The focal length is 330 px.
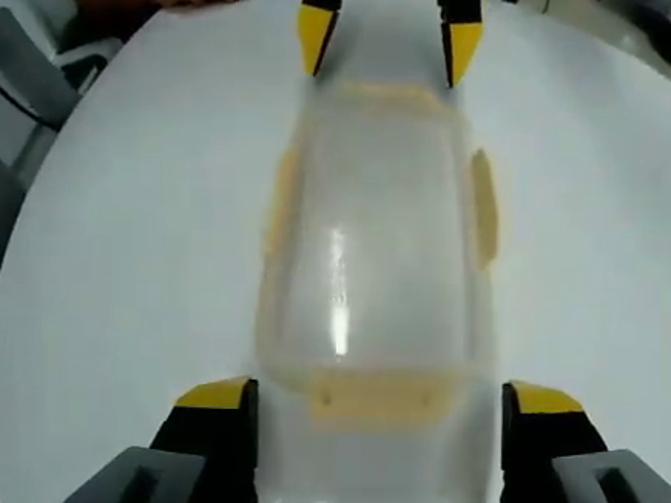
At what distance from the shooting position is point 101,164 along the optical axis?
0.633ft

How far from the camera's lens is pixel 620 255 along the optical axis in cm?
15.8

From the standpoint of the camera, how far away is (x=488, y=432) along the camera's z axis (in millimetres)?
126

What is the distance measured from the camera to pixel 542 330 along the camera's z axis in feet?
0.472

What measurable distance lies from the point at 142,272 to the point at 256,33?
9.10 inches

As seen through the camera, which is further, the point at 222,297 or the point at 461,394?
the point at 222,297

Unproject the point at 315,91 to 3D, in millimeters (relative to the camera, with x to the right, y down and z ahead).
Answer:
(-16, -111, 210)

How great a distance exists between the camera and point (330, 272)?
15.9 cm

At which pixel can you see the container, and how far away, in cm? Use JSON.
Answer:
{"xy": [377, 236], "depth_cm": 16.6}

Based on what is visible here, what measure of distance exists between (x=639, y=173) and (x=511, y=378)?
0.742ft

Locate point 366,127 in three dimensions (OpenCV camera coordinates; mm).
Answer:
(18, -78, 195)

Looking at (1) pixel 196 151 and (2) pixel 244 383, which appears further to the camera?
(1) pixel 196 151

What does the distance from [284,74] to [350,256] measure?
0.154 metres

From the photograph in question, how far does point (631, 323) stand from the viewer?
14.0 cm

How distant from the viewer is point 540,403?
0.079m

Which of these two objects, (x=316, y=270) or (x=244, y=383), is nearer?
(x=244, y=383)

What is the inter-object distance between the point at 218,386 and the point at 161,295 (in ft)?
0.259

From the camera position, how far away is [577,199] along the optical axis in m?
0.175
